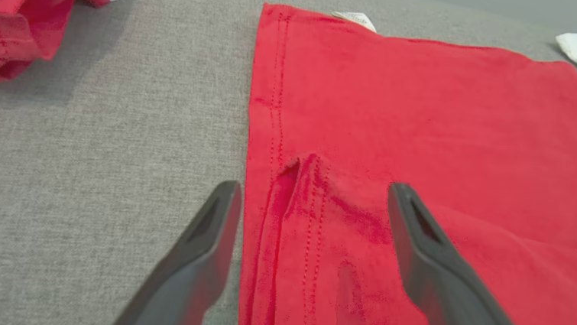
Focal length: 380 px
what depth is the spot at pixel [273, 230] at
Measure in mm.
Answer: 158 mm
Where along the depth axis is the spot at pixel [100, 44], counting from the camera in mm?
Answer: 204 mm
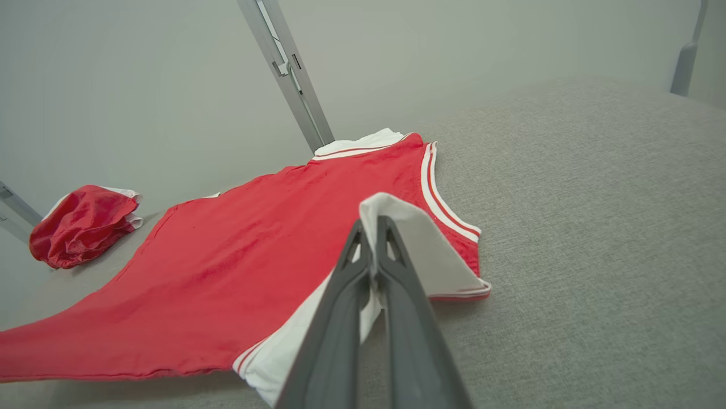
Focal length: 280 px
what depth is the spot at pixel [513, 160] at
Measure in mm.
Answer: 290 mm
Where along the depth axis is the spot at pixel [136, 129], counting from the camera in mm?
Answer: 744 mm
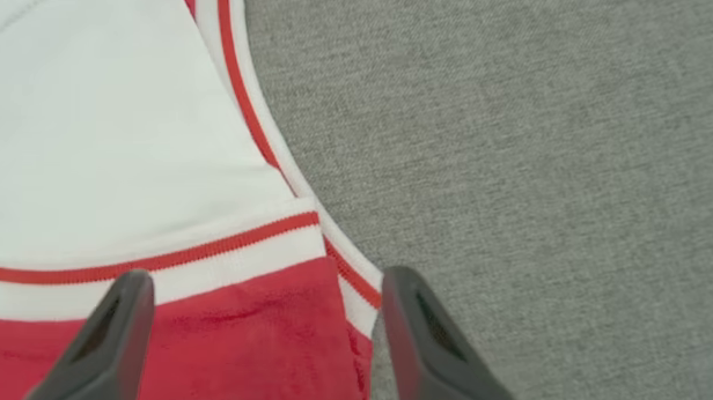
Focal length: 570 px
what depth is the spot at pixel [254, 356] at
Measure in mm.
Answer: 136 mm
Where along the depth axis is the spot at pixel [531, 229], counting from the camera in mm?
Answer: 159 mm
